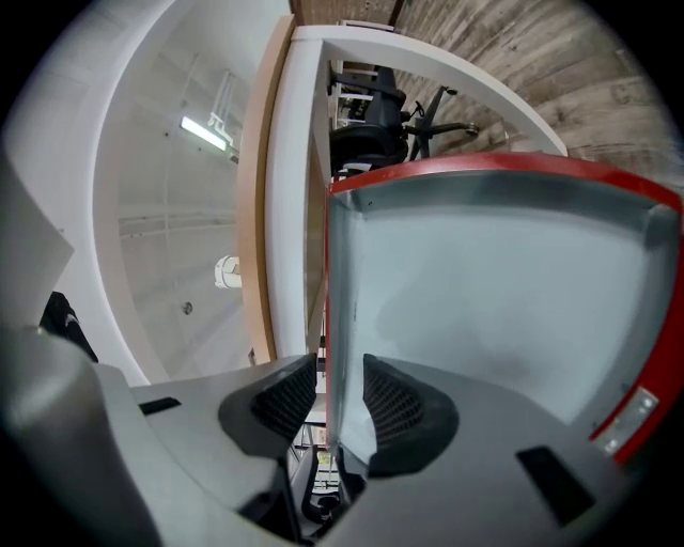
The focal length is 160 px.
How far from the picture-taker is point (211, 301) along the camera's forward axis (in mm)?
3195

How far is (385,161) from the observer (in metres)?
0.741

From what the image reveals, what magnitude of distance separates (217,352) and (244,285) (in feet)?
15.298

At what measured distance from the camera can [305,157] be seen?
6.29 inches

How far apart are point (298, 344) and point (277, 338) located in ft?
0.106

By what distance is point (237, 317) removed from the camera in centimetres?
422.7

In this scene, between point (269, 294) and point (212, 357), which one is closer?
point (269, 294)

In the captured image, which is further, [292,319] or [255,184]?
[292,319]

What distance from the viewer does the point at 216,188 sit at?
297.0cm

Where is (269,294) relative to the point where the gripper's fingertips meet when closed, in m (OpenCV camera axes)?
(-0.084, -0.029, 0.088)

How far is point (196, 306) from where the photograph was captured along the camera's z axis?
271.3 cm

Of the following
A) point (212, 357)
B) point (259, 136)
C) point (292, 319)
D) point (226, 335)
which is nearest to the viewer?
point (259, 136)

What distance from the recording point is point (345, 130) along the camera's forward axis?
1.865ft

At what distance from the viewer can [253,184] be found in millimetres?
150

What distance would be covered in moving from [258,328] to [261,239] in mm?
115

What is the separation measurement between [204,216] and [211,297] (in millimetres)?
1868

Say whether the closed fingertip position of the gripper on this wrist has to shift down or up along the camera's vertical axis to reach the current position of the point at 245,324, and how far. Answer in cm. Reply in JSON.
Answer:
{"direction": "down", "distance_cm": 148.4}

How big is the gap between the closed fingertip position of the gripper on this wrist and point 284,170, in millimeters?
189

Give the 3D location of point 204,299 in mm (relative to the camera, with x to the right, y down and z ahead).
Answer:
(-3073, 540, 2982)

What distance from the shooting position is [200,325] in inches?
110.12

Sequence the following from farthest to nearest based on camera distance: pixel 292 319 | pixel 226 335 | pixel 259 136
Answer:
pixel 226 335 → pixel 292 319 → pixel 259 136

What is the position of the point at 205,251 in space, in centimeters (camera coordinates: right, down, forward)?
(-304.3, -54.3, 298.7)

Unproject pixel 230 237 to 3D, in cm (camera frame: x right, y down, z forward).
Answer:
(-301.0, -103.4, 382.8)

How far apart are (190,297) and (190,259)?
784 millimetres

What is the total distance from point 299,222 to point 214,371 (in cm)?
478.9

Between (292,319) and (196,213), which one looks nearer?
(292,319)
